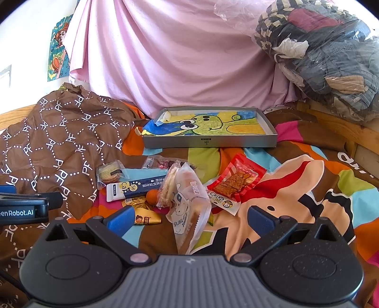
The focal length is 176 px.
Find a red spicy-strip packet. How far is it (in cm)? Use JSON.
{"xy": [237, 178], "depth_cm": 35.8}
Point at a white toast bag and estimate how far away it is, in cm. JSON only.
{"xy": [189, 208], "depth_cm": 21.0}
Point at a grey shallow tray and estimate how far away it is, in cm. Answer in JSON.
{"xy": [208, 142], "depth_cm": 43.0}
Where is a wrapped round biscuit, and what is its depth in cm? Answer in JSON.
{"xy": [109, 174], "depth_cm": 35.8}
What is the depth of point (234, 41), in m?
0.56
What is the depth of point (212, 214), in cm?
29.0
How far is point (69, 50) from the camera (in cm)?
50.5
